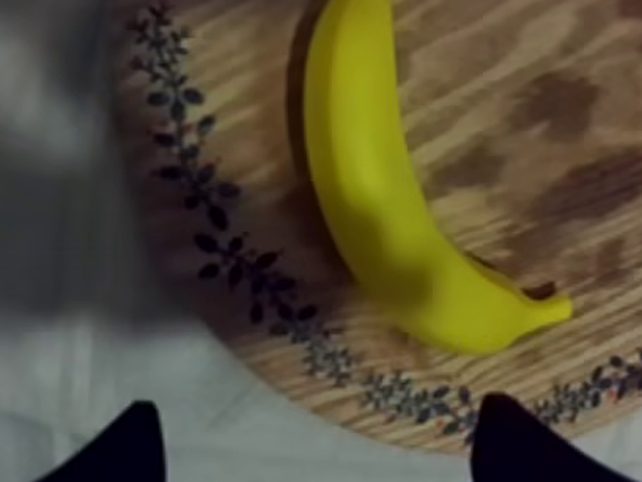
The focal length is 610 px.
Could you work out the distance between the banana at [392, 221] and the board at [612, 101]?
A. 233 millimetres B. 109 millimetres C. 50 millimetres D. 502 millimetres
B.
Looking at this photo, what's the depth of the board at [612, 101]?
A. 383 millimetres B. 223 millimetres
B.
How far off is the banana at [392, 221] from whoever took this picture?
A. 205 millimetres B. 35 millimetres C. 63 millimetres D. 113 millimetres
A.
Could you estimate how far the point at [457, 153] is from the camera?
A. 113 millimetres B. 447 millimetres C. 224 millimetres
C.
